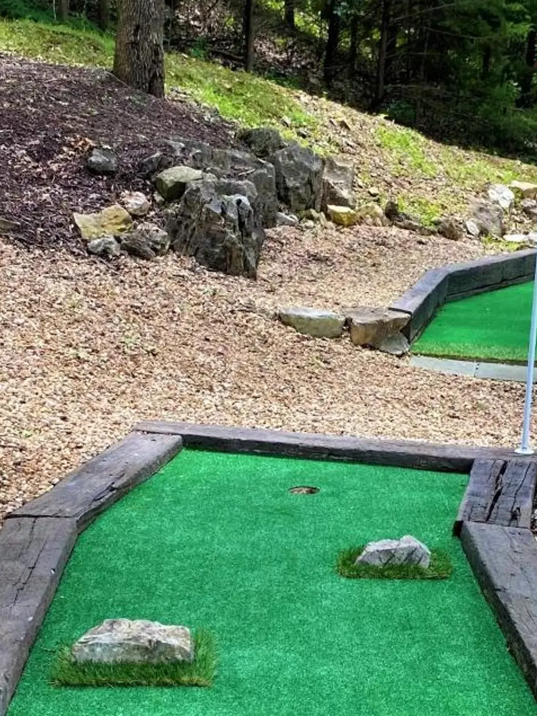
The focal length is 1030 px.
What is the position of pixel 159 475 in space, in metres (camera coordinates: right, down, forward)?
(-0.43, 0.47, 4.06)

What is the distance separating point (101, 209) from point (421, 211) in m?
5.81

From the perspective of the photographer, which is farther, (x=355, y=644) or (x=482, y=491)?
(x=482, y=491)

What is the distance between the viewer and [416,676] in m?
2.56

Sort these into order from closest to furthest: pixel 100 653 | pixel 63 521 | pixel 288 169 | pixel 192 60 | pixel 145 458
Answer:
pixel 100 653 < pixel 63 521 < pixel 145 458 < pixel 288 169 < pixel 192 60

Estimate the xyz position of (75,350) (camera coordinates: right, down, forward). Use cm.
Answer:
(-103, -3, 559)

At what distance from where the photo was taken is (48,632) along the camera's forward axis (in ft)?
9.08

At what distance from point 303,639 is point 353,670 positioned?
20 centimetres

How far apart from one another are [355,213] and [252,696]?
9072 millimetres

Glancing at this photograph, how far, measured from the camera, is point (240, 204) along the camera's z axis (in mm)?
7925

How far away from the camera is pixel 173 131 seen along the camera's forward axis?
31.4 ft

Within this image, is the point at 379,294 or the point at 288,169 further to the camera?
the point at 288,169

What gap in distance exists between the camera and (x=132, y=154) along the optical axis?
28.1ft

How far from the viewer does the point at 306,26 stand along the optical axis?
70.9ft

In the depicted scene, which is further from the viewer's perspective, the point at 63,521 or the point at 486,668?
the point at 63,521

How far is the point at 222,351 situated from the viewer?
20.0 feet

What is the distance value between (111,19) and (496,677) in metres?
15.2

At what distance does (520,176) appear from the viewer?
50.6 ft

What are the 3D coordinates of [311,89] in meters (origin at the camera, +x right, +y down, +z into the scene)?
(0.76, -4.56, 18.13)

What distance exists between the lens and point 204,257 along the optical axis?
7.65 meters

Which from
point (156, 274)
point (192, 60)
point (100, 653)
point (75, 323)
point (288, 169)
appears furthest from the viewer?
point (192, 60)

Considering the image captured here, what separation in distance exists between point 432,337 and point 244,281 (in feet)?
4.84

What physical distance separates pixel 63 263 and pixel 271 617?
436 cm
